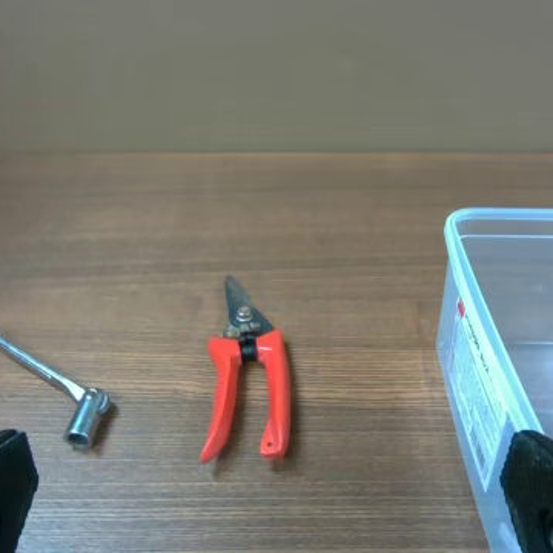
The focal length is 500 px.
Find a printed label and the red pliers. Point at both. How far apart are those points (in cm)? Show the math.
Printed label: at (472, 351), depth ≈ 22.6 cm
Red pliers: at (252, 343), depth ≈ 33.8 cm
Offset across the image ≈ 10.5 cm
Depth offset = 33.8 − 22.6 = 11.2 cm
Straight-line distance = √(offset across the image² + depth offset²) = √(10.5² + 11.2²) = 15.4 cm
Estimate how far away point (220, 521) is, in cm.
24.9
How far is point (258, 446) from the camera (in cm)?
28.4
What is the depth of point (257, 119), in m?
0.604
